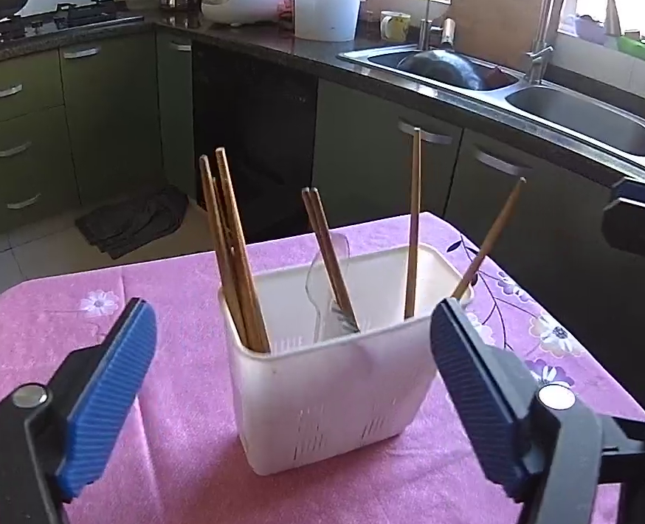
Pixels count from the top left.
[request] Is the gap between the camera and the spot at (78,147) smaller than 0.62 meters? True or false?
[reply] false
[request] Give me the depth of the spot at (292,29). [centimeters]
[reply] 135.4 centimeters
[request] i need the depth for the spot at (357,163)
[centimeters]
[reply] 108.4 centimeters
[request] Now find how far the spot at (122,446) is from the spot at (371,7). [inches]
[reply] 60.6 inches
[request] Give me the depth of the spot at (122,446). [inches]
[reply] 12.6 inches
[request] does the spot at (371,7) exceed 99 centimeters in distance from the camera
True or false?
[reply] true
